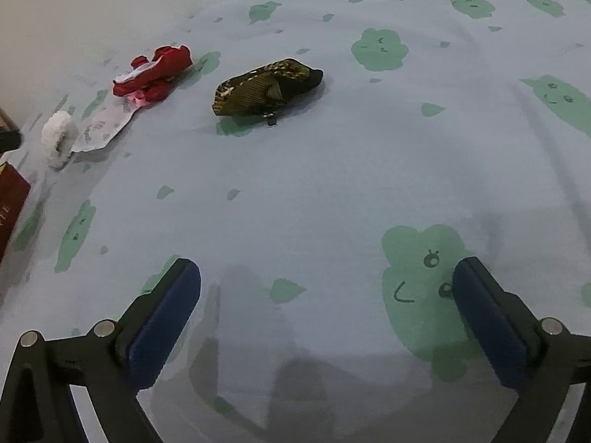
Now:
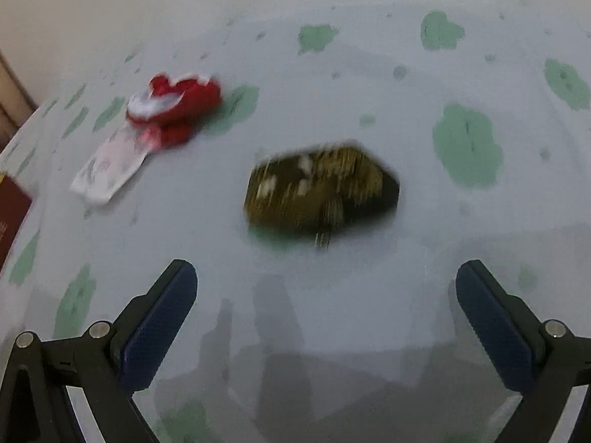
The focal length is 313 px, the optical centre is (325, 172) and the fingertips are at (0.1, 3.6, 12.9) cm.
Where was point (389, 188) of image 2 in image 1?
[315, 73]
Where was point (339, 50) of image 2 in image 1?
[280, 15]
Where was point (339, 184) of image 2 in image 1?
[276, 72]
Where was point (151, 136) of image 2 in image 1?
[136, 99]
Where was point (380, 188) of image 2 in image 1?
[307, 72]
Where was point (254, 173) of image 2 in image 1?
[218, 88]
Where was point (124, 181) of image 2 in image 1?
[117, 132]
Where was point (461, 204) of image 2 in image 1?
[373, 80]
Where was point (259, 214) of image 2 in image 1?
[221, 106]
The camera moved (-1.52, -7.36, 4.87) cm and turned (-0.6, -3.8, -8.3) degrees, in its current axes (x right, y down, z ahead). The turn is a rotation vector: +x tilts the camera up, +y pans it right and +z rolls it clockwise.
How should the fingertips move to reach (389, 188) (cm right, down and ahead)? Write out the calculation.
In image 1: (315, 73)
Lens distortion: small
With the camera's turn undone = (315, 73) rotated by (0.6, 3.8, 8.3) degrees = (350, 70)
Parallax in y = 70 - 188 = -118 px
Pixels from centre = 70 - 172 = -102 px
Depth = (focal length * move down - pixels from centre * move ahead) / parallax = (313 * (-7.36) - (-102) * 4.87) / (-118) = (-2303.68 - (-496.74)) / (-118) = -1806.94 / (-118) = 15.3 cm
Right of the camera = (x - centre x) * depth / focal length = (389 - 325) * 15.3 / 313 = 3.1 cm
Down from the camera = (y - centre y) * depth / focal length = (188 - 172) * 15.3 / 313 = 0.8 cm
Offset = (right, down, depth) - fingertips = (3.1, 0.8, 15.3) - (0.1, 3.6, 12.9) = (3.0, -2.8, 2.4) cm
Between the fingers? no
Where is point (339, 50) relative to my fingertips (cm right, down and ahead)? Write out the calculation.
In image 1: (280, 15)
Lens distortion: too large to triangulate
Estimated depth: about 27.4 cm
Right of the camera: about 1.2 cm
Down from the camera: about -11.3 cm
Offset = (right, down, depth) - fingertips = (1.2, -11.3, 27.4) - (0.1, 3.6, 12.9) = (1.1, -14.9, 14.5) cm
Between the fingers? no
